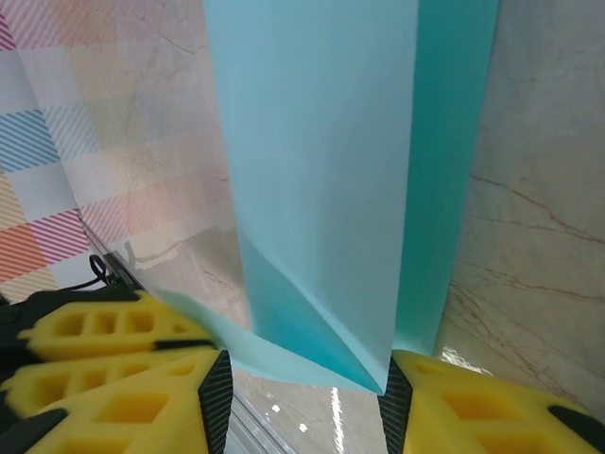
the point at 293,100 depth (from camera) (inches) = 4.2
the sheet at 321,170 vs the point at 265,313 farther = point at 265,313
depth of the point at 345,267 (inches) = 4.6
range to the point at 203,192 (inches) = 7.0
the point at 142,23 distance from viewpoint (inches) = 6.5
